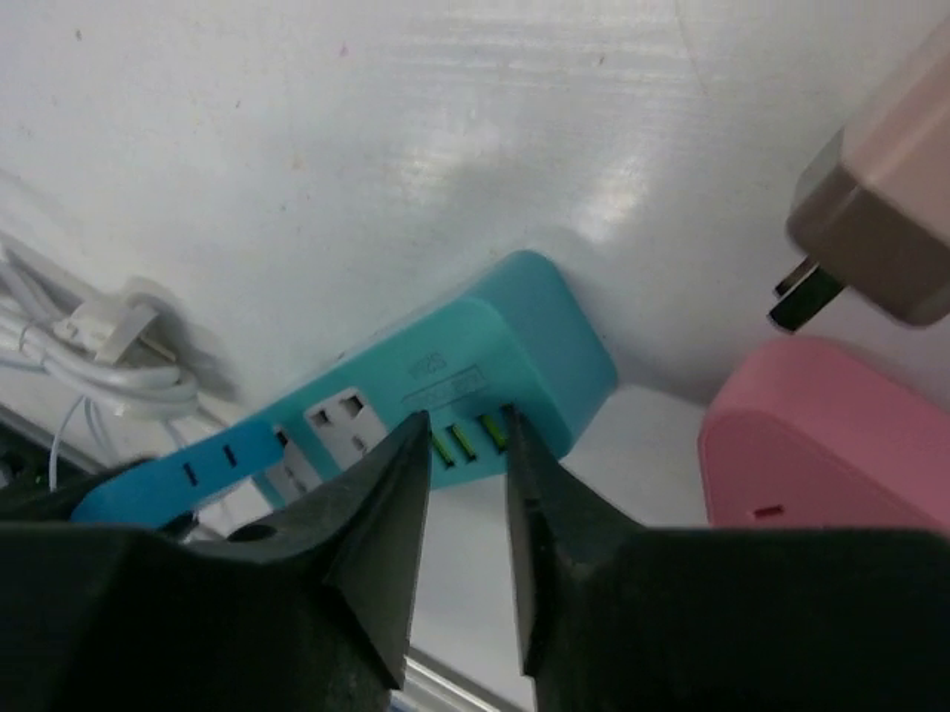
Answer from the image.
With the camera turning leftward, would whatever is at the centre of the current view leave the shot later or earlier than the plug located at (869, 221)? later
Should someone push the plug leftward, as the camera sees it, to bring it within the gripper's reach? yes
Would the plug need a longer hook than the power strip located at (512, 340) to pull it in to the camera? no
